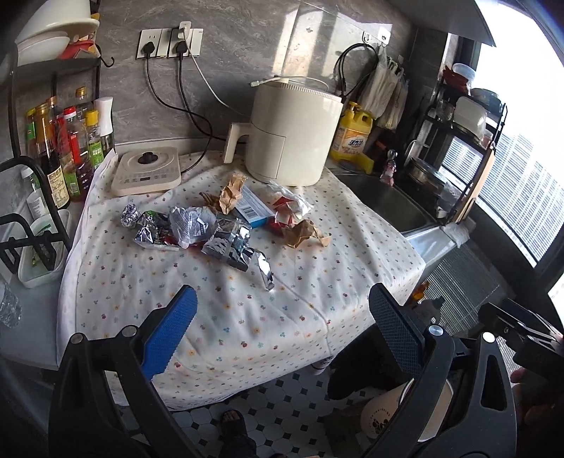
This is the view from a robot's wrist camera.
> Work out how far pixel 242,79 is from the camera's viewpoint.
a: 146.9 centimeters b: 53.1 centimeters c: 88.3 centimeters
b
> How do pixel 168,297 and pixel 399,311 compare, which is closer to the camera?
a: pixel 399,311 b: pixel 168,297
a
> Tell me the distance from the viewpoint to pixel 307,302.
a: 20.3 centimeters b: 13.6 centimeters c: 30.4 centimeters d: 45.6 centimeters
c
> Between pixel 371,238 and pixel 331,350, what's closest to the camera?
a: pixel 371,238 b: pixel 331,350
b
